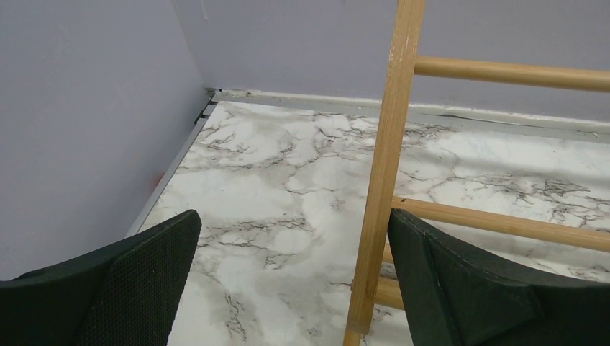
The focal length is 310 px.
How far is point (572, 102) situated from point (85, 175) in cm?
53.6

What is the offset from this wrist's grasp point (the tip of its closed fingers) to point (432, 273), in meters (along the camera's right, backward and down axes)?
(0.047, 0.050, 0.012)

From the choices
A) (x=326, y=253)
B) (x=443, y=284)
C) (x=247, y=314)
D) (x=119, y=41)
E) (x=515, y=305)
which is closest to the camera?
(x=515, y=305)

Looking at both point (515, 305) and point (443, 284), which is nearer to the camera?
point (515, 305)

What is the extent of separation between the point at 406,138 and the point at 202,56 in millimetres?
300

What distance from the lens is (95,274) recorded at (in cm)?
7.5

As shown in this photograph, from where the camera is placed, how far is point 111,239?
327 millimetres

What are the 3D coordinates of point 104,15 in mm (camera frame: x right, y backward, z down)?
(-193, -292, -153)

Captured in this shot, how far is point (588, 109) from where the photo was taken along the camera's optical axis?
1.198 feet

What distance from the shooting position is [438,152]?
0.35m

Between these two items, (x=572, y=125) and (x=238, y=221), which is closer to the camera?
(x=238, y=221)

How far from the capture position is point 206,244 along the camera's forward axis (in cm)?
30.1

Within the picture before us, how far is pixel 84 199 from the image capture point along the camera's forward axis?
0.967ft

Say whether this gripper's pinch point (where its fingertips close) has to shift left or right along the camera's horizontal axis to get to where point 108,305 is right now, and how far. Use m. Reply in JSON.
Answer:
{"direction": "left", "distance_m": 0.044}

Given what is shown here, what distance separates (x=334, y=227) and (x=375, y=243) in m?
0.17

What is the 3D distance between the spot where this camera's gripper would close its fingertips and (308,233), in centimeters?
15.6

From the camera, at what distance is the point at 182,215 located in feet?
0.43

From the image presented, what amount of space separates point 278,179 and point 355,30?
19.4 centimetres

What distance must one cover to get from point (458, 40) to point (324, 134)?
0.595 ft

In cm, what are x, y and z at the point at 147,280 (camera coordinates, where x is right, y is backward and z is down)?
(-5.2, -9.9, 3.3)

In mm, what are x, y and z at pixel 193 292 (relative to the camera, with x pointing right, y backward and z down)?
(-101, -273, 101)

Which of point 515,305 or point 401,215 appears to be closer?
point 515,305

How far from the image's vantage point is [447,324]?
0.293 ft

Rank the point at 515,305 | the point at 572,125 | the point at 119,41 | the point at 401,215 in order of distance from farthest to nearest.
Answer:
the point at 572,125
the point at 119,41
the point at 401,215
the point at 515,305

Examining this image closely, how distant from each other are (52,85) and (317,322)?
0.956 ft

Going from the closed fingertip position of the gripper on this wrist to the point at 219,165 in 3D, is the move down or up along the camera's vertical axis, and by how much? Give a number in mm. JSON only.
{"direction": "up", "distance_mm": 32}

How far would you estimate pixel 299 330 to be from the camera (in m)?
0.25
